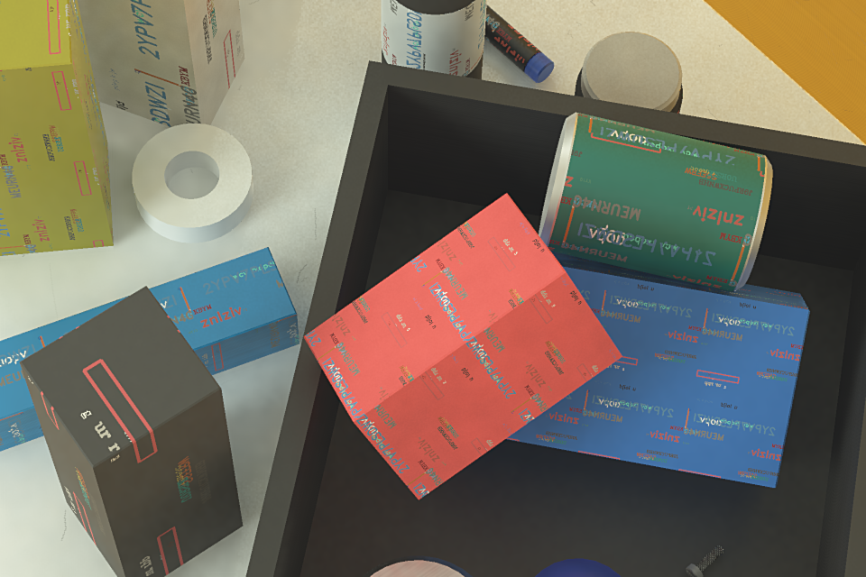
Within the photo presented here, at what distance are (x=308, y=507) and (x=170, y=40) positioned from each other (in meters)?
0.271

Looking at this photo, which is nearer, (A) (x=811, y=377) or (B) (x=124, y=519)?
(B) (x=124, y=519)

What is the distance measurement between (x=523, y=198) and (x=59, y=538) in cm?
32.6

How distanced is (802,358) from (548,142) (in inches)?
7.57

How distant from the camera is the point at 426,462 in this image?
1170 millimetres

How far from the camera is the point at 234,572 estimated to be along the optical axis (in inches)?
50.10

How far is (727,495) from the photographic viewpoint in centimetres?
129.4

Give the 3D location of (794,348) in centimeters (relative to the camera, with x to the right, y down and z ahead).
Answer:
(18.8, 3.1, 122.4)

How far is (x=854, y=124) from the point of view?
1788 mm

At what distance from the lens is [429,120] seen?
1.296 m

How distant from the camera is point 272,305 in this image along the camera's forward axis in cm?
129.9

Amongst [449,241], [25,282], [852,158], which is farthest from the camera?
[25,282]

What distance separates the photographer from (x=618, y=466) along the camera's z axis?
4.267 ft

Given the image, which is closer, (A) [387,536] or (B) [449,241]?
(B) [449,241]

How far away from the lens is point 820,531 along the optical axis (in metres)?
1.285

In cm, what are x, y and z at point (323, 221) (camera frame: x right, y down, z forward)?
(-6.4, -3.9, 136.9)

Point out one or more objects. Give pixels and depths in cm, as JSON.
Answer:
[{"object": "box", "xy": [461, 347], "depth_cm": 113.2}]

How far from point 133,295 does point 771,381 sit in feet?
1.104
